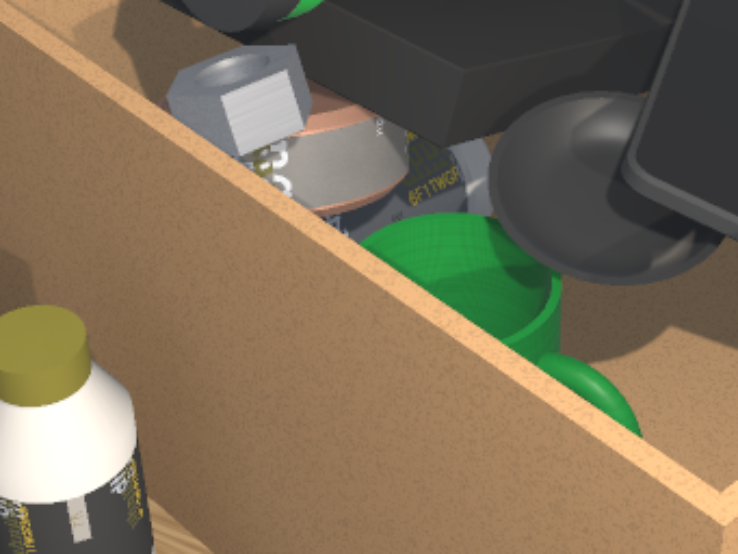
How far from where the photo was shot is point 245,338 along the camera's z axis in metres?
0.55

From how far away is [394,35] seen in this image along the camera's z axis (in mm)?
608

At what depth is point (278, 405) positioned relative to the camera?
551 mm

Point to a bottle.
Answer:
(59, 477)

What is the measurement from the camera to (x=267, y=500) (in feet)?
1.93

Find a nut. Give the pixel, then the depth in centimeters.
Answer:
(243, 104), 58.4 centimeters

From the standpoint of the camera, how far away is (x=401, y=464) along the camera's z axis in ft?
1.67
